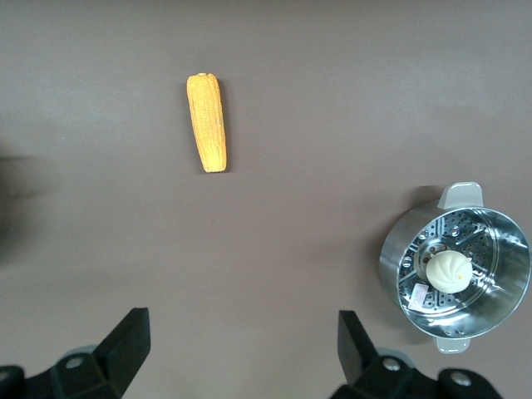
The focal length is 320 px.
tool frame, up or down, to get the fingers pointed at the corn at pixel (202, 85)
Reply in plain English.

In the tool frame, the vertical direction toward the corn at pixel (202, 85) is up.

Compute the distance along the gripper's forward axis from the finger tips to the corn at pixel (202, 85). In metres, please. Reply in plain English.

Projected onto the approach axis, the distance from the fingertips to the corn at pixel (202, 85) comes to 0.353 m.

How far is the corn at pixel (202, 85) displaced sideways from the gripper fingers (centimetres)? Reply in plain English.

Seen from the wrist camera, the corn at pixel (202, 85) is offset from the fingertips by 8.7 cm to the left.

